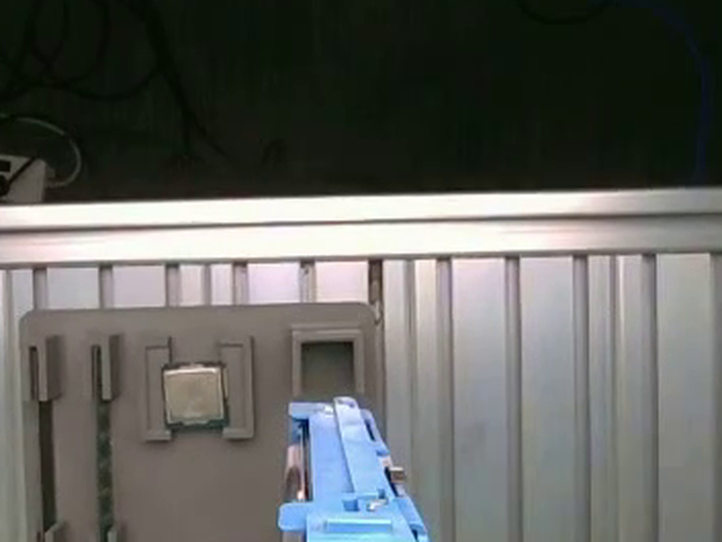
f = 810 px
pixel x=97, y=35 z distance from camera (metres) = 1.3
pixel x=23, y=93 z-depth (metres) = 1.3
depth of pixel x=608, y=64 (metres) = 1.3
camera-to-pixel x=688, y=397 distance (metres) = 0.5
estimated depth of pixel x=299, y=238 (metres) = 0.5
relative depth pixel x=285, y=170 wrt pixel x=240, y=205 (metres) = 0.8
